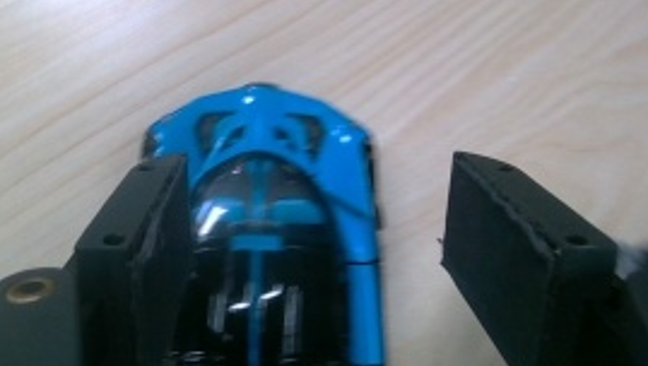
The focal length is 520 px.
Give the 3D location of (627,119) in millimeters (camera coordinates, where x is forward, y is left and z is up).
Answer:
(200, -109, 23)

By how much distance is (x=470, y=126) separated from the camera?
0.623ft

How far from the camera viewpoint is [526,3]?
223 mm

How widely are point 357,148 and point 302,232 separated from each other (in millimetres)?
34

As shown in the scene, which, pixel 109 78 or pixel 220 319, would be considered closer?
pixel 220 319

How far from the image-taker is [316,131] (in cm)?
15.6

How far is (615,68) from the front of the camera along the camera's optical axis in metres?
0.211

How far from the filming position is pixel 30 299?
6.2cm

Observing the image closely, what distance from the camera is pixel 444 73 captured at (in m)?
0.200

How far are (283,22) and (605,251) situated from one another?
0.159 m

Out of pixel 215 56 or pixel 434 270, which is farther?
pixel 215 56

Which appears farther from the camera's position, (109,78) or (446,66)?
(446,66)

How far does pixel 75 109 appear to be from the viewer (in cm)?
17.3

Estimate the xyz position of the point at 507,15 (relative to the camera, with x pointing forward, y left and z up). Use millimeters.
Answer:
(218, -74, 68)

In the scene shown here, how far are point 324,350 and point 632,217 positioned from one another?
0.119 meters

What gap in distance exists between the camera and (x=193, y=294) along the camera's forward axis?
10.2 cm

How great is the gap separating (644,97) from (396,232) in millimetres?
114

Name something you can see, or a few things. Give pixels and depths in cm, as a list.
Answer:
- blue toy car [275, 232]: 12.9 cm
